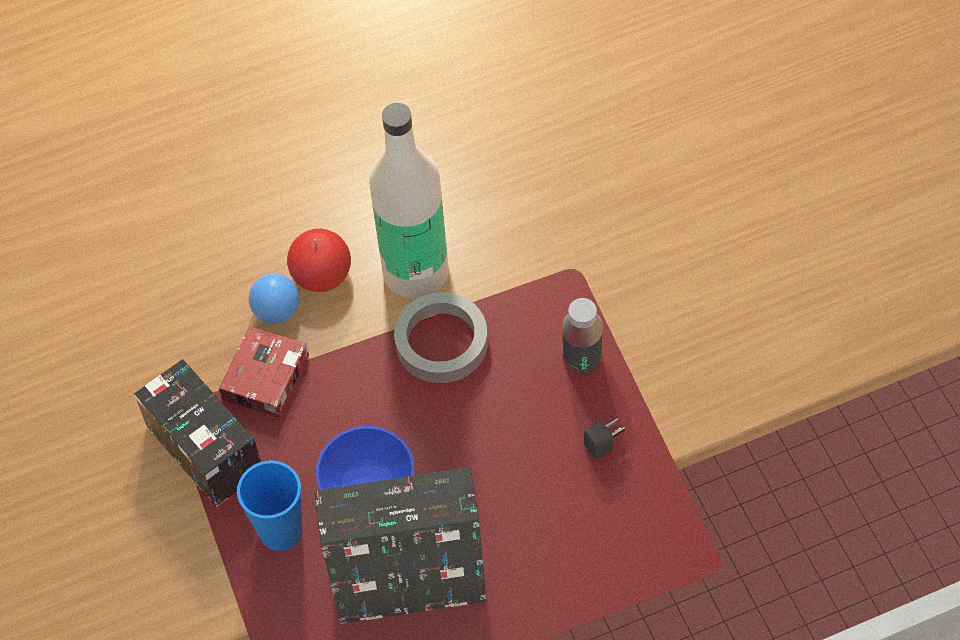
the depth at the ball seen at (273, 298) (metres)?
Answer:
2.30
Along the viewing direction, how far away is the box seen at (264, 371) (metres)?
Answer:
2.28
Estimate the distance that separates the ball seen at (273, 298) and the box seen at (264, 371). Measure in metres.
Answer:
0.08
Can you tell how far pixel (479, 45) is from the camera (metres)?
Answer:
2.54
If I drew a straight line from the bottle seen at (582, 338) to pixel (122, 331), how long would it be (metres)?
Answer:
0.53
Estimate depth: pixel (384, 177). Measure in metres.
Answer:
2.18
